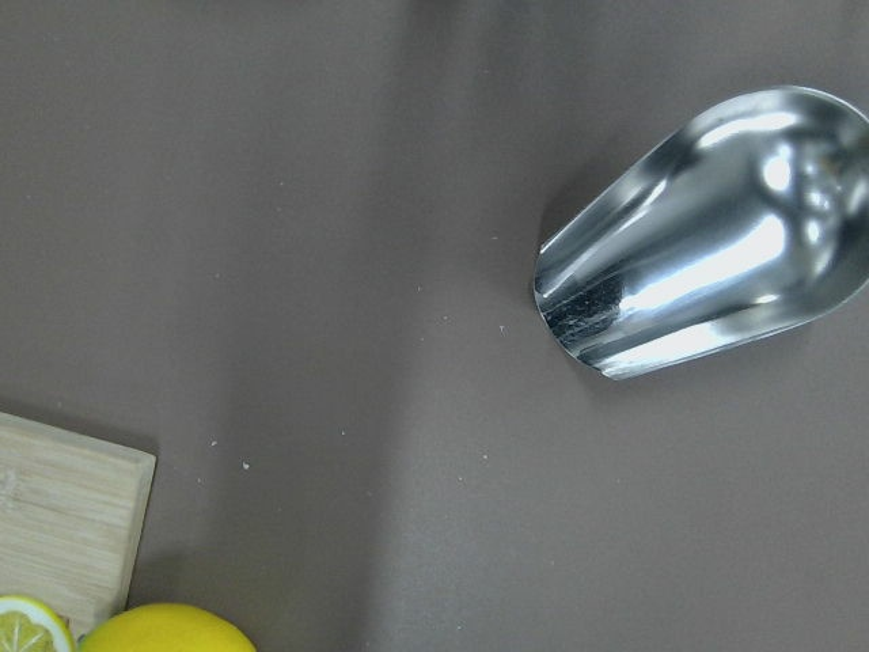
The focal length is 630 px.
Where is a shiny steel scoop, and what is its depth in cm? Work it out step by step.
Pixel: (728, 241)
Endpoints: (677, 131), (743, 343)
Apparent size = sqrt((743 - 677)^2 + (343 - 131)^2) = 222 px
Actual size: about 9.6 cm
Distance from the camera = focal length * actual size / apparent size = 630 * 9.6 / 222 = 27.2 cm
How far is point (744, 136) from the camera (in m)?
0.263
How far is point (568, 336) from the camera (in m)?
0.294
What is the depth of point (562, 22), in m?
0.292
